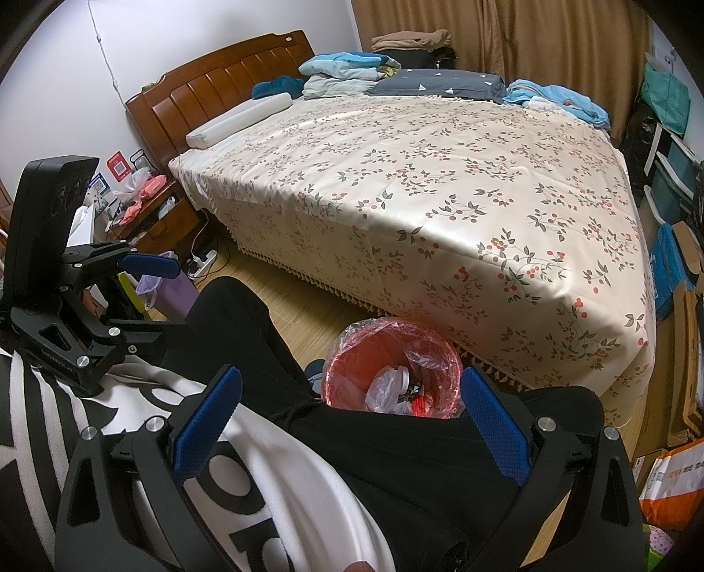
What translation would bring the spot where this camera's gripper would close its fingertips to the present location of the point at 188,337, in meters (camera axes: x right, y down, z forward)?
(-0.098, -0.010, 0.013)

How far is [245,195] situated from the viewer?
0.74 meters

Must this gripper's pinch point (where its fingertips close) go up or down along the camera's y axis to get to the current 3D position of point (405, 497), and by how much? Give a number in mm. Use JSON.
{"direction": "down", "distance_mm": 146}

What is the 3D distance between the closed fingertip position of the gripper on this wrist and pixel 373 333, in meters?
0.49

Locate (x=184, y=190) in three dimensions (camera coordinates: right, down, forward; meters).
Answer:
(-0.881, -0.554, 1.189)

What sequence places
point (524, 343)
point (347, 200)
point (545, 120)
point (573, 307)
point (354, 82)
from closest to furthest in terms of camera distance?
point (573, 307), point (524, 343), point (347, 200), point (545, 120), point (354, 82)

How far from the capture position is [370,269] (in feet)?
1.97

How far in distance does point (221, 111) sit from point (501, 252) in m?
1.78

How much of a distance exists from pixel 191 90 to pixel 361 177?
1.51 m

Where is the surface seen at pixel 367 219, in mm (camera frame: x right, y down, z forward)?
(35, -137, 490)

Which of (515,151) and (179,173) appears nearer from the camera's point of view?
(515,151)

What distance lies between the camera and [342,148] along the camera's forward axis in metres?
0.69

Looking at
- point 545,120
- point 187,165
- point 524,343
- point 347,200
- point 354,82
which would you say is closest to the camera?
point 524,343

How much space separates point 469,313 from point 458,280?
83 mm

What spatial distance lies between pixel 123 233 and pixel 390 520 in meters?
1.57

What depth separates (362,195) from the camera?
51.3 centimetres

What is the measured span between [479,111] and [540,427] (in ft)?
3.52

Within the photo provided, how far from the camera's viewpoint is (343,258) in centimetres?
63.7

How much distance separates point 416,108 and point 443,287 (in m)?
0.83

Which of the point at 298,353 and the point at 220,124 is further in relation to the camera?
the point at 220,124

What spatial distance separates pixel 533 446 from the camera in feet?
0.20

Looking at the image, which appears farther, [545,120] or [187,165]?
[187,165]

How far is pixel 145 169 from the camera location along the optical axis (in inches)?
43.32

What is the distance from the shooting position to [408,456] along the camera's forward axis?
0.23 m

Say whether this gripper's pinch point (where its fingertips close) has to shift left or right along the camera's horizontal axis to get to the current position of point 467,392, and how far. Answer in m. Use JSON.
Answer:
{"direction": "right", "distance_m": 0.050}

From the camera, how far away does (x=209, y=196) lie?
0.94 meters

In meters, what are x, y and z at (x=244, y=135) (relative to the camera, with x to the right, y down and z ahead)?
(-0.495, -0.756, 1.070)
